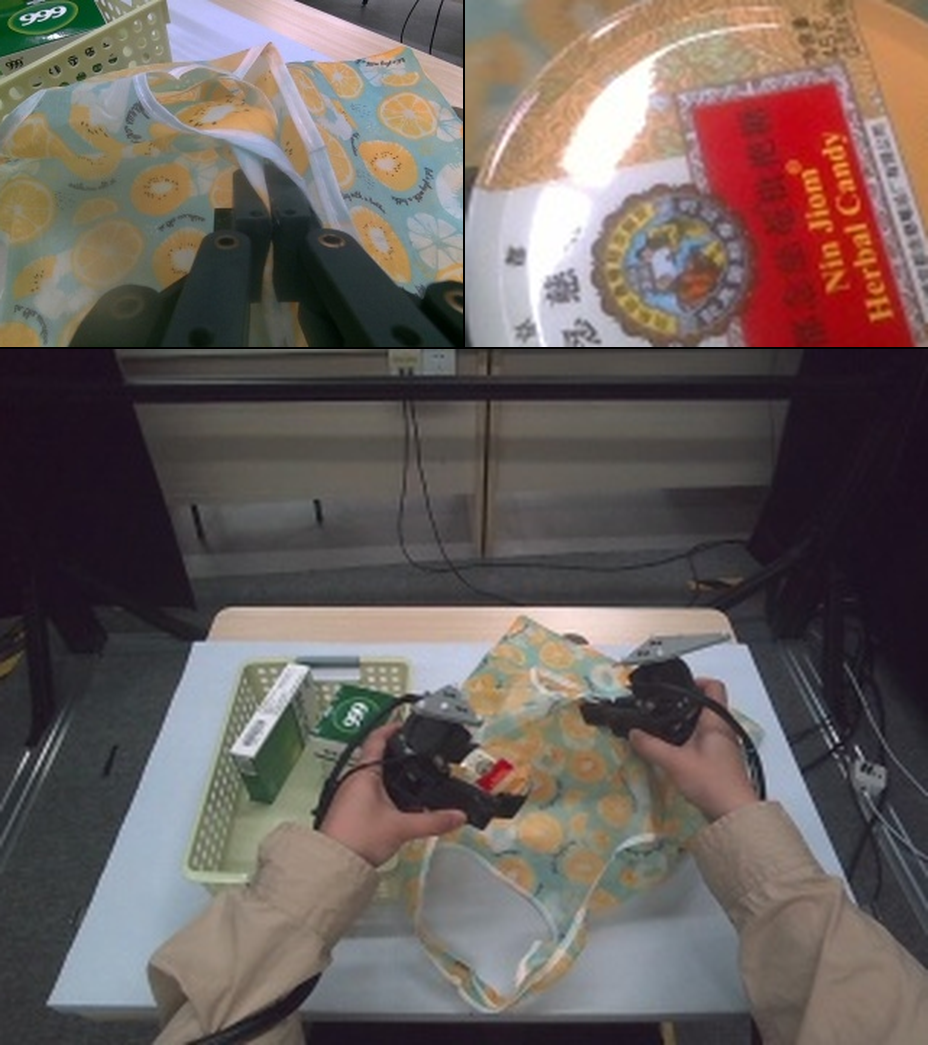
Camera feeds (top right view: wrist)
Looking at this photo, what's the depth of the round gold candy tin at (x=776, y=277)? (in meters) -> Around 0.069 m
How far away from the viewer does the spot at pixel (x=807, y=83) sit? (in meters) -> Around 0.074 m
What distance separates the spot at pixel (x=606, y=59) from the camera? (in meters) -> Around 0.075 m
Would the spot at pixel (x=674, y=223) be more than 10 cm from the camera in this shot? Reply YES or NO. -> NO
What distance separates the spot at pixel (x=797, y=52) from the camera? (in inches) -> Around 3.0 in
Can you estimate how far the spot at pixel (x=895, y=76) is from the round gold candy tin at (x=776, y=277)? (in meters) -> Around 0.024 m
